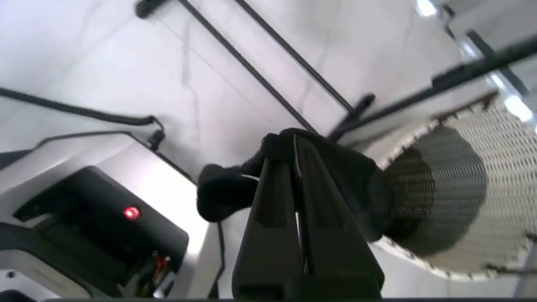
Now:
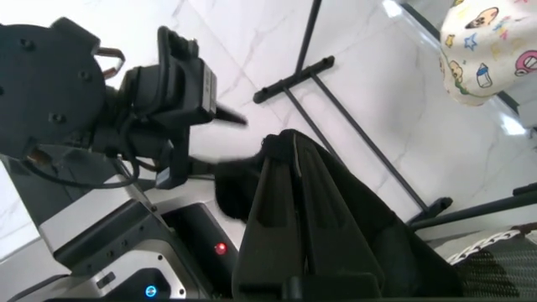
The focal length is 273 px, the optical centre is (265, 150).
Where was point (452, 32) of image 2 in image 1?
out of view
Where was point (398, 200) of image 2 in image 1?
[326, 106]
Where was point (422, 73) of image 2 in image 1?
out of view
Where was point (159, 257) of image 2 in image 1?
[10, 275]
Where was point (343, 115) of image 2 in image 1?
[253, 19]
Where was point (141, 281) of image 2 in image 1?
out of view
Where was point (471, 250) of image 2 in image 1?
[397, 152]
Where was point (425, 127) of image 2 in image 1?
[344, 19]
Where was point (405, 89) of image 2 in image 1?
out of view
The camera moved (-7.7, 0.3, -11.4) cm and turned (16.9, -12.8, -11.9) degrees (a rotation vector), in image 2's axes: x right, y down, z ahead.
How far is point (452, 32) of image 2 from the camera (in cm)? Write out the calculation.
Match in image 1: out of view, so can't triangulate
Depth by eye ≈ 45.8 cm
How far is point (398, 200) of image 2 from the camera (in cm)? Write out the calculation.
Match in image 1: (326, 106)
Lens distortion: small
With the camera's turn undone = (326, 106) rotated by (-16.9, 12.8, 11.9) degrees = (395, 208)
Shift in y = 208 − 200 = 8 px, too small to triangulate
Depth by eye ≈ 100.3 cm
